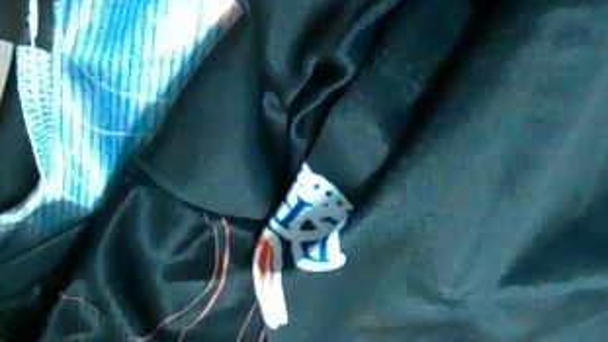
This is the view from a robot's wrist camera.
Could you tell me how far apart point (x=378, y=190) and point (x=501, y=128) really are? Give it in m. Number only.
0.028
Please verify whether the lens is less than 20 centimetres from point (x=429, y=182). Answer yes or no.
Yes
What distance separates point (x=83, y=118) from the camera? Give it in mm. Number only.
150
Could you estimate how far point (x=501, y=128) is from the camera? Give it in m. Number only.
0.135
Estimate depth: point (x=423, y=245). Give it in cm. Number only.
14.7
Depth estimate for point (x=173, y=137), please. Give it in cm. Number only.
14.9
